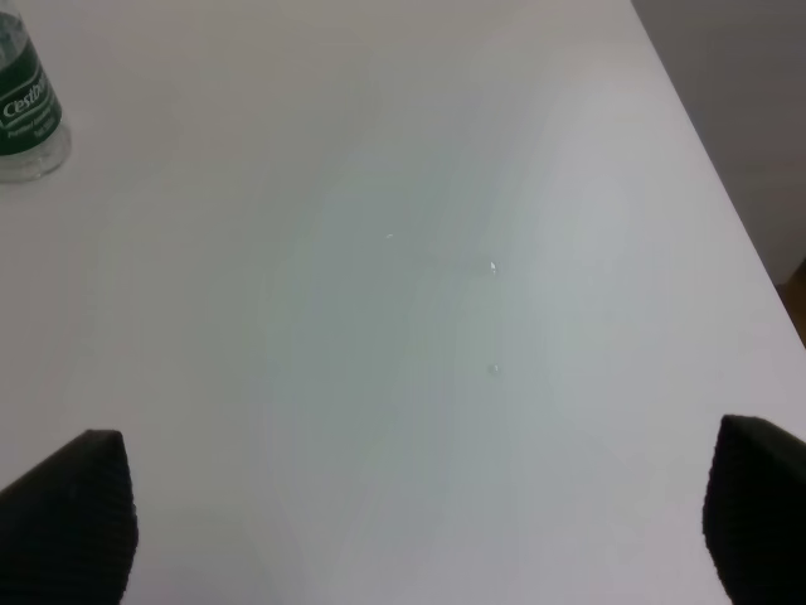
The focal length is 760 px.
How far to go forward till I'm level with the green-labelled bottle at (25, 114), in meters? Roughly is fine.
0.28 m
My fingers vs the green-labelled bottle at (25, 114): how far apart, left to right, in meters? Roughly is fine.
left: 0.18 m
